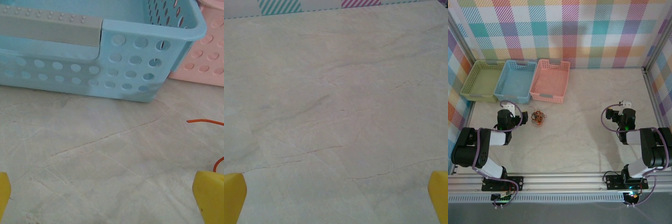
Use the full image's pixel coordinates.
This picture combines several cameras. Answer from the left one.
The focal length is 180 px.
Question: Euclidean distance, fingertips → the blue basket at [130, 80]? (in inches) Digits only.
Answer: 3.5

